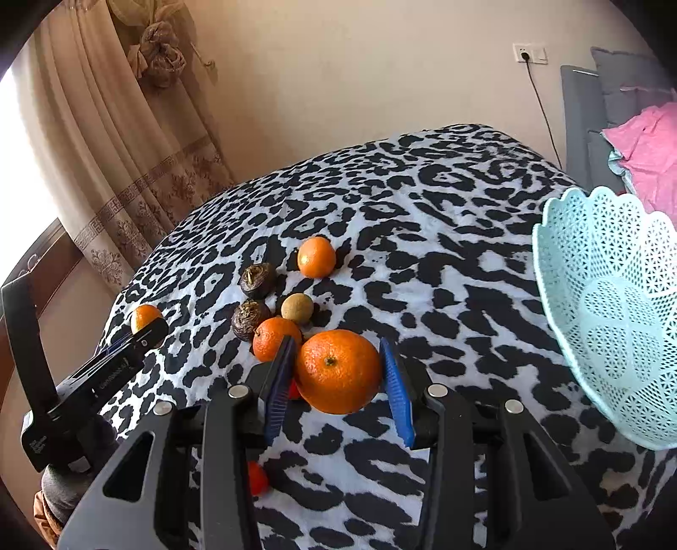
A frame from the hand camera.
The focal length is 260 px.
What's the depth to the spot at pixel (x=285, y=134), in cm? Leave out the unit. 104
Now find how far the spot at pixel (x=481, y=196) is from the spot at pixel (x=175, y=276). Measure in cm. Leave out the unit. 44
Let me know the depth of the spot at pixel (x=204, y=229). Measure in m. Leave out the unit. 0.45
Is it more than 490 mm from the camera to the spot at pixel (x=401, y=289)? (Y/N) N
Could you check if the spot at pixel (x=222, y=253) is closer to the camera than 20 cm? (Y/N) N
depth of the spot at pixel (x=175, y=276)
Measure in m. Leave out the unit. 0.36
